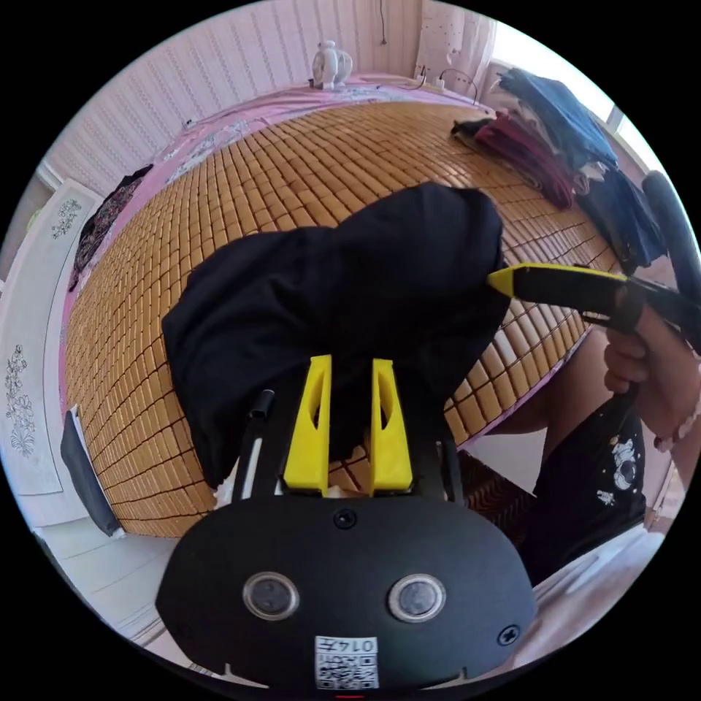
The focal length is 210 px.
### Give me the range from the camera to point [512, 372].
0.248 meters

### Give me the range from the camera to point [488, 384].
0.248 meters

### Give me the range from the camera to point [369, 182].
0.332 meters

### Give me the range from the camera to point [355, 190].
0.329 meters

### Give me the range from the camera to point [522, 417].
0.490 meters

